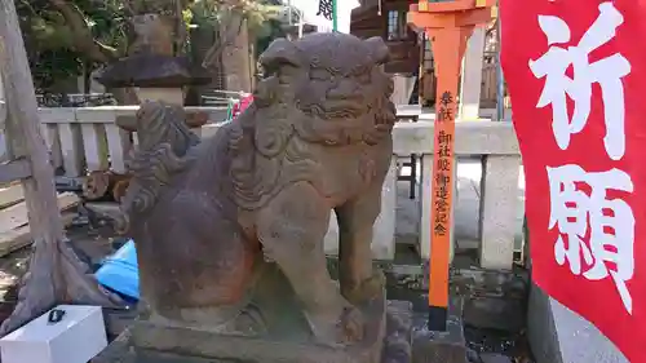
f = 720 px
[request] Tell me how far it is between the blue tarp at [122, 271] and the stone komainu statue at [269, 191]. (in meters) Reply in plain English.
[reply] A straight line from the blue tarp at [122, 271] to the stone komainu statue at [269, 191] would be 1.80 meters long.
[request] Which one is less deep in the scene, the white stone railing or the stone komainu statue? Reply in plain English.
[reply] In the depth comparison of the white stone railing and the stone komainu statue, the closer one is the stone komainu statue.
